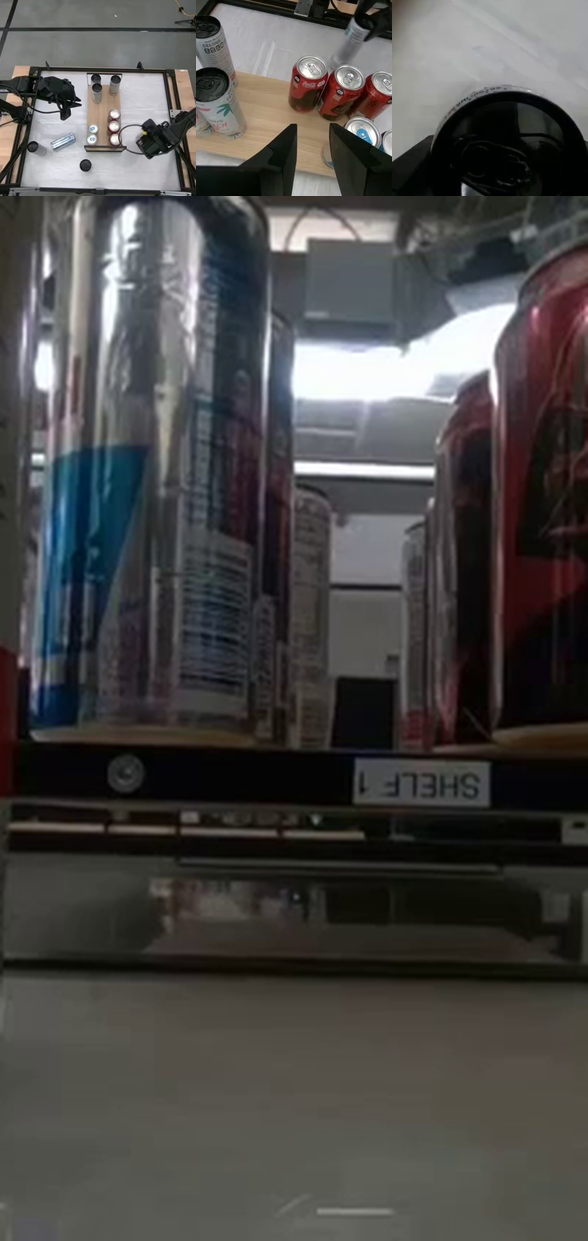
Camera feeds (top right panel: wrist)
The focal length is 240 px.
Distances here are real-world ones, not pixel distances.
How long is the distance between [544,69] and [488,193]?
0.188 metres

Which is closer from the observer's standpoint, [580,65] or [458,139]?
[458,139]

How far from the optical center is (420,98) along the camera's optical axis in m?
0.234

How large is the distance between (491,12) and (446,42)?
0.054m

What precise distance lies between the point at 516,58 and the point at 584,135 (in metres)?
0.109

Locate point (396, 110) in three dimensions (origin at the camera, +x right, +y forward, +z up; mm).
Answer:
(-93, 232, -12)

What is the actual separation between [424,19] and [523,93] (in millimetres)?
187

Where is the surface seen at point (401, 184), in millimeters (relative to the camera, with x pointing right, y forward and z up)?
(-23, 60, -22)

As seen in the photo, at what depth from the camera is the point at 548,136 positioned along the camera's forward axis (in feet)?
0.262

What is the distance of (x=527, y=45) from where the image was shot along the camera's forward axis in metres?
0.245

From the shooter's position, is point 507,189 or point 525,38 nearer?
point 507,189

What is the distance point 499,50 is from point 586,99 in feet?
0.344

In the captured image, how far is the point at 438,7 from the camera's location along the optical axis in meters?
0.236

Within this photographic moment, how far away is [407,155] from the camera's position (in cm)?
7.7

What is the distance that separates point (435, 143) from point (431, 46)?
174 mm

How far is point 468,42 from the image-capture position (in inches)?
9.40

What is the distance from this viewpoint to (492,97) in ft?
0.262

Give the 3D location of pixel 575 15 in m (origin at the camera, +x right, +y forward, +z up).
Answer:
(0.088, 0.250, 0.085)

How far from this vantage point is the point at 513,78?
0.798ft

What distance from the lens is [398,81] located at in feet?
0.761
